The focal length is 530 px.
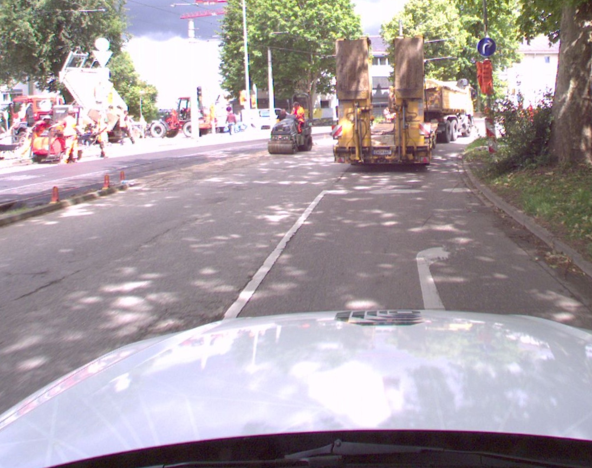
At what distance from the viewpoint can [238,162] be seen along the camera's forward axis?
17.2 metres

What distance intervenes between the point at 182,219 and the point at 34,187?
20.9 ft

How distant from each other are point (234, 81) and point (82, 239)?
46459 mm

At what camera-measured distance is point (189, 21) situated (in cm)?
2881

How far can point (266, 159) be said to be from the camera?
1814 centimetres

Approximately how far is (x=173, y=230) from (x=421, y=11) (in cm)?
4912

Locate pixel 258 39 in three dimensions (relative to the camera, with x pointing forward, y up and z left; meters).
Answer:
(43.80, 16.34, 3.28)

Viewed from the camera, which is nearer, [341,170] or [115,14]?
[341,170]

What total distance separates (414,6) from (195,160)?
133 ft

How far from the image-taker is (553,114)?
957 cm

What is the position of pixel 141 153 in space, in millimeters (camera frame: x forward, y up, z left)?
(23025, 3411, 6380)

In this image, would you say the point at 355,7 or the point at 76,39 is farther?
the point at 76,39

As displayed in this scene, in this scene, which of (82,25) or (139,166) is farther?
(82,25)

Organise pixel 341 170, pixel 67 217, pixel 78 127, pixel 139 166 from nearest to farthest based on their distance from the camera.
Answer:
pixel 67 217 → pixel 341 170 → pixel 139 166 → pixel 78 127

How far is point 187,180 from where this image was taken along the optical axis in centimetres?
1314

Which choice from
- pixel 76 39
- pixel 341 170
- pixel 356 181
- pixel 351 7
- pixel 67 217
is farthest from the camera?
pixel 76 39

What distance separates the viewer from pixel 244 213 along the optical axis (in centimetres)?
861

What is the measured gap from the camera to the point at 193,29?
29.0 meters

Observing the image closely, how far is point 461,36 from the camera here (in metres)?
51.6

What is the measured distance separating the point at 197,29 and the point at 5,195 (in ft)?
65.4

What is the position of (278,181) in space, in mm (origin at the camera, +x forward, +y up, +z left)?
(12323, 1188, 369)

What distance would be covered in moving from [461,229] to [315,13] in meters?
37.6

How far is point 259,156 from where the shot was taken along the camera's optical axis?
18.8 m
